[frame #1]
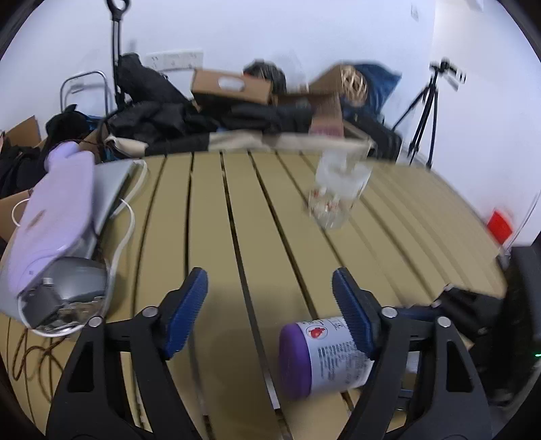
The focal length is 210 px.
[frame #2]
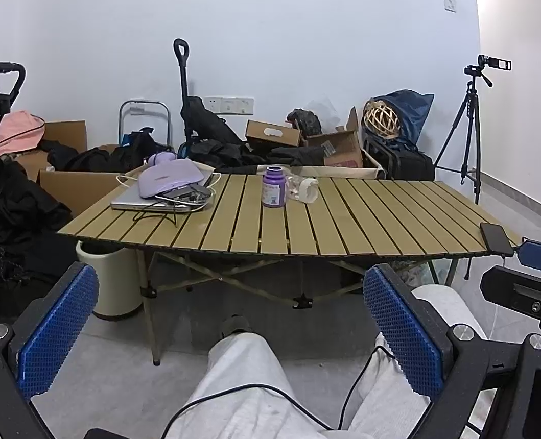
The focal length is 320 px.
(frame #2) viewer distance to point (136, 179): 966 millimeters
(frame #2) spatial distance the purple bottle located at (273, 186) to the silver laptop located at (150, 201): 316 millimeters
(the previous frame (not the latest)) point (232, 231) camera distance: 264 millimeters
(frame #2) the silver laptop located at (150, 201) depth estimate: 755 millimeters
